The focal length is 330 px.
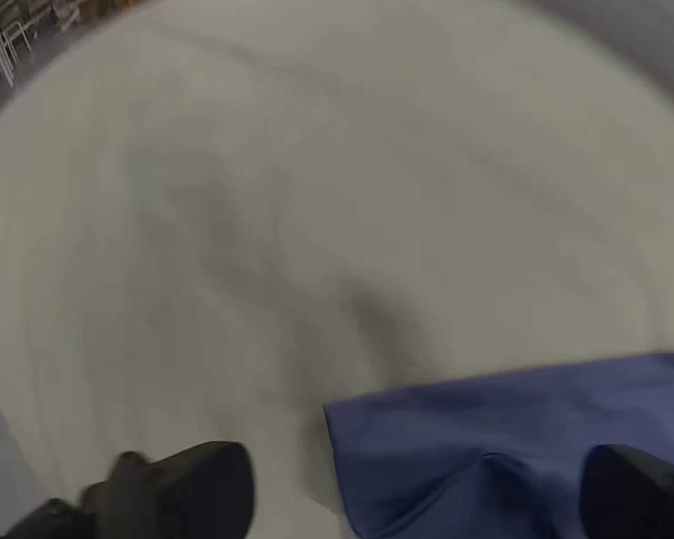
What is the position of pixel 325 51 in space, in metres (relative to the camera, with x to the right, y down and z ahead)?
(-0.019, -0.178, 0.236)

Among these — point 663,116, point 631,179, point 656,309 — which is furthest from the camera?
point 663,116

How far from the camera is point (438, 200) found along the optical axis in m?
0.166

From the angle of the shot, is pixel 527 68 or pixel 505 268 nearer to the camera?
pixel 505 268

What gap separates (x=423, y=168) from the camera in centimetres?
17.5

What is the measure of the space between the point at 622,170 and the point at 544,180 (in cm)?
9.5

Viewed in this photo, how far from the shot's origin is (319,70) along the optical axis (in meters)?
0.222

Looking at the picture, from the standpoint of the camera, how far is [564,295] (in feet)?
0.457

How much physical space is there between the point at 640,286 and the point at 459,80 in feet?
0.657

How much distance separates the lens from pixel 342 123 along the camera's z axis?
19.3cm

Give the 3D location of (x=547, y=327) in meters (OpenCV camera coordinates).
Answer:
(0.101, 0.028, 0.134)

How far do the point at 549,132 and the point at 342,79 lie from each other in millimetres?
158

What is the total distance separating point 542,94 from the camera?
0.723ft

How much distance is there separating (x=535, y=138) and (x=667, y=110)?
0.318m

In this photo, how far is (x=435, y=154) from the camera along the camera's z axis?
0.181 m

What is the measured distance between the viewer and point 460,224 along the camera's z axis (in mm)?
159

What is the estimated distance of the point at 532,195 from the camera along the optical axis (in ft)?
0.551

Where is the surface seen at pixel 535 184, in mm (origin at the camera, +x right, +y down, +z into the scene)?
(118, -56, 172)

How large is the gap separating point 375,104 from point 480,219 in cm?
10.6

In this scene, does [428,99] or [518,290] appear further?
[428,99]

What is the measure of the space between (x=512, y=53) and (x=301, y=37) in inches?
8.01

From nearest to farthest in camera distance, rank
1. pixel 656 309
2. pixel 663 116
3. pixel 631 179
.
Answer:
pixel 656 309 → pixel 631 179 → pixel 663 116

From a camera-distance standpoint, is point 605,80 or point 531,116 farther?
point 605,80
